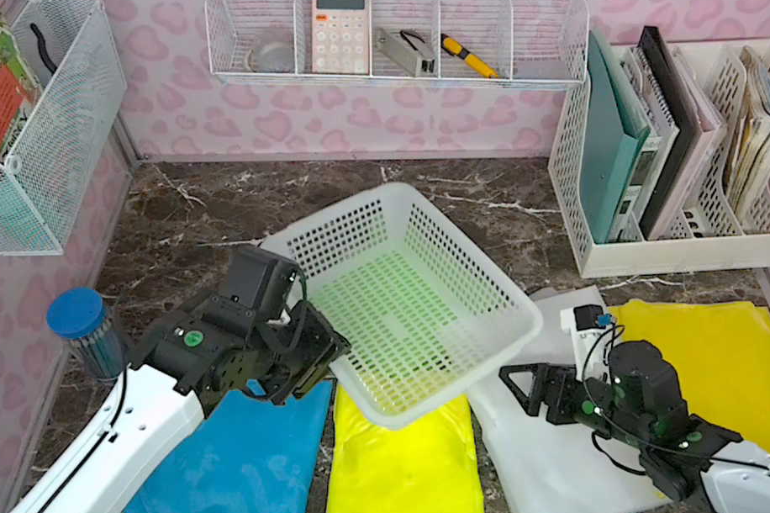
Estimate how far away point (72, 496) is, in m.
0.434
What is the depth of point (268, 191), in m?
1.186
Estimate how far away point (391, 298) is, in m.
0.958
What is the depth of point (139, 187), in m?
1.195
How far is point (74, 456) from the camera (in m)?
0.454
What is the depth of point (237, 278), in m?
0.583
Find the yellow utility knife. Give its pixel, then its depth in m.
(448, 44), 1.011 m
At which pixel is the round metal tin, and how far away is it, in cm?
(274, 55), 94.9 cm
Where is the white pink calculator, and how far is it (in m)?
(340, 26), 0.967 m
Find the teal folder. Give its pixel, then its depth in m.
(614, 137), 0.834 m
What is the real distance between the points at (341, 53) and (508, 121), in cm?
38.7
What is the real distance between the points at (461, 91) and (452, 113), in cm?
5.5
